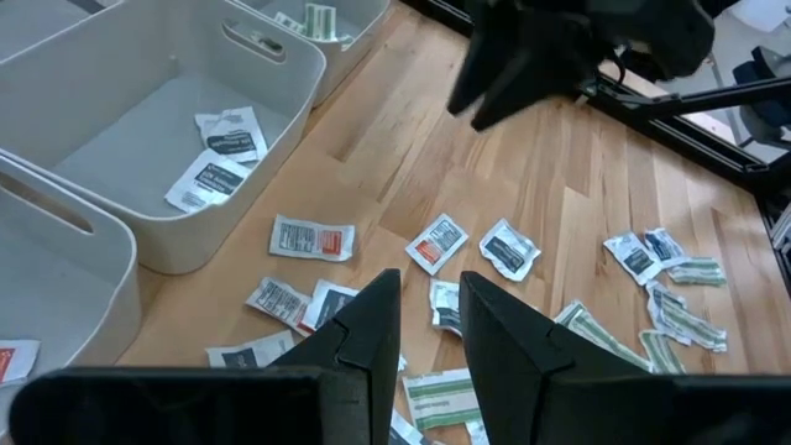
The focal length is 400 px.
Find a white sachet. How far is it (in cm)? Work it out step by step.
Location: (303, 239)
Endpoints: (272, 234), (353, 245)
Span in the image = √((353 − 272)² + (245 − 234)²) = 82 px
Real span ≈ 6.3 cm
Distance from the camera = focal length × real span / span in the image = 400 × 6.3 / 82 = 30.7 cm
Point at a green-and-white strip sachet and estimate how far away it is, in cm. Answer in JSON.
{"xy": [665, 360], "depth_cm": 36.1}
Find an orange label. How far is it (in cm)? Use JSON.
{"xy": [330, 236], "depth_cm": 32.0}
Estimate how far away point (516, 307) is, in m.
0.082
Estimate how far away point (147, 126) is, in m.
0.315
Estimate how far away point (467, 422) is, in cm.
27.2
